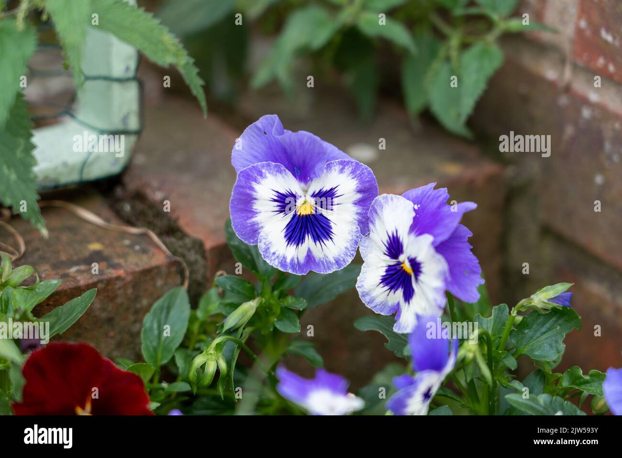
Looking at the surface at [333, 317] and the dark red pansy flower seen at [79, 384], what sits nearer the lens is the dark red pansy flower seen at [79, 384].
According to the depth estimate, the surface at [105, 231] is 56.0 centimetres from the camera.
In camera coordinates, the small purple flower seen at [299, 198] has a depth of 43.6 centimetres.
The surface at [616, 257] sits 60.3 centimetres from the camera.
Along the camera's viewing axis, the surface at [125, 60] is 56.2 centimetres out.
